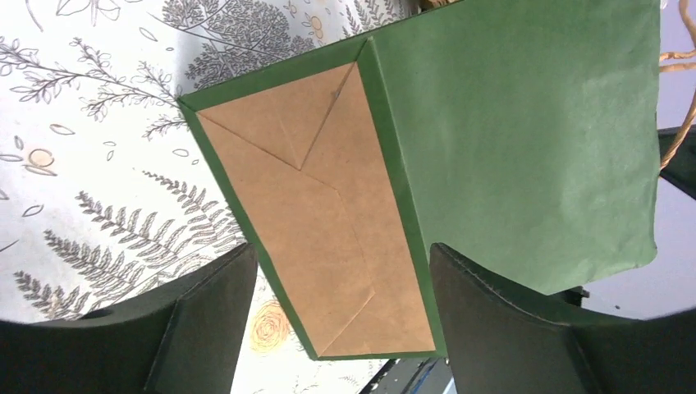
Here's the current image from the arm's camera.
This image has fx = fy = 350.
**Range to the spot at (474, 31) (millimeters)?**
Approximately 172 mm.

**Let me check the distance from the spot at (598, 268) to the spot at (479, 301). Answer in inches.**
Just about 7.7 in.

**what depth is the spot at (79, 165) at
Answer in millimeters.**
152 mm from the camera.

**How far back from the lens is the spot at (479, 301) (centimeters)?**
9.8 cm.

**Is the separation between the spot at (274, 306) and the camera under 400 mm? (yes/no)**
Yes.

